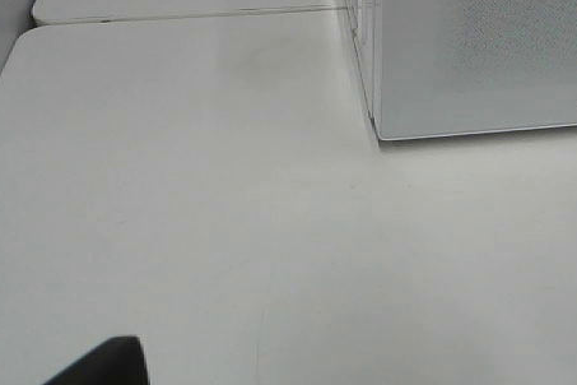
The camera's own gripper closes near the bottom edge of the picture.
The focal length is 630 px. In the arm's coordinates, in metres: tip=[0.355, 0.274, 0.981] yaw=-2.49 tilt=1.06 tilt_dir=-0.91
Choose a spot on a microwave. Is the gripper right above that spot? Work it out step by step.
Microwave: pixel (489, 28)
Spot straight below the gripper: below the picture
Offset right in the picture ≈ 0.089 m
Offset up in the picture ≈ 0.341 m
Picture right, in the arm's axes = (cos(yaw), sin(yaw)) = (cos(-2.49), sin(-2.49)) = (-0.795, -0.606)
Picture up, in the arm's axes = (-sin(yaw), cos(yaw)) = (0.606, -0.795)
Move = offset right × picture right + offset up × picture up = 0.089 × (-0.795, -0.606) + 0.341 × (0.606, -0.795) = (0.136, -0.325) m
Target = tip + move = (0.355, 0.274) + (0.136, -0.325) = (0.491, -0.051) m
Distance to move = √(0.136² + (-0.325)²) = 0.352 m
Lined up (within 0.02 m)? 0.352 ≥ 0.02, so no
